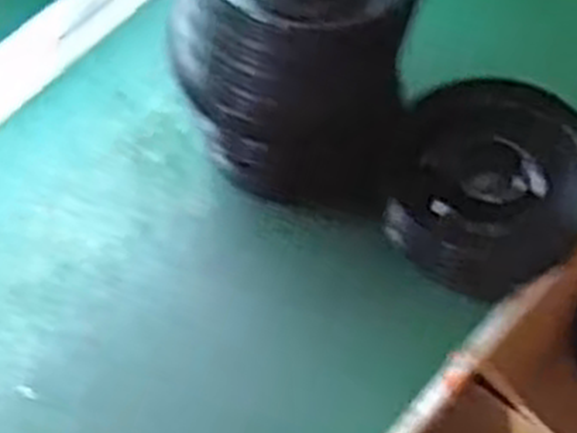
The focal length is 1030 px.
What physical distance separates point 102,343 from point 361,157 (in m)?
0.193

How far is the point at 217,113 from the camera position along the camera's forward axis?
0.588m

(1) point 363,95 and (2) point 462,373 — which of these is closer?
(2) point 462,373

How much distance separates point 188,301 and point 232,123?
11.5 cm

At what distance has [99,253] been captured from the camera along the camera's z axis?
1.997ft

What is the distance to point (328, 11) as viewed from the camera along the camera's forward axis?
0.537 metres

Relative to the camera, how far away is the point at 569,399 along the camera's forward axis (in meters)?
0.904

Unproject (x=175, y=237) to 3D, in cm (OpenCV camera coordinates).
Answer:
(-6.8, 1.3, 61.7)

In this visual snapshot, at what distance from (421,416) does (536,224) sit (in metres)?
0.134

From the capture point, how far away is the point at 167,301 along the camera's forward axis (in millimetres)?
616

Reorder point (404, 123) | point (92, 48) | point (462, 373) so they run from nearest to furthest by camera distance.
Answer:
point (462, 373) < point (404, 123) < point (92, 48)

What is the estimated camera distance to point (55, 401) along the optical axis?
57.4cm

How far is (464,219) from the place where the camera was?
0.607 m

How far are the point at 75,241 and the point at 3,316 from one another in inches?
2.40

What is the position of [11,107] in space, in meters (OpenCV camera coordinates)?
(-0.181, -0.071, 0.671)

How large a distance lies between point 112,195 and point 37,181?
0.050 m

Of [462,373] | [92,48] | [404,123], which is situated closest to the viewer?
[462,373]

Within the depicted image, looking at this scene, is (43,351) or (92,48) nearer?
(43,351)

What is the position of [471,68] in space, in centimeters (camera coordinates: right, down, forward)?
(12.2, -9.8, 69.0)

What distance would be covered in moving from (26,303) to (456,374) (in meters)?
0.251

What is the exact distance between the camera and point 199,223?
24.54 inches

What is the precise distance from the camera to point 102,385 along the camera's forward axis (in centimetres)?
59.3
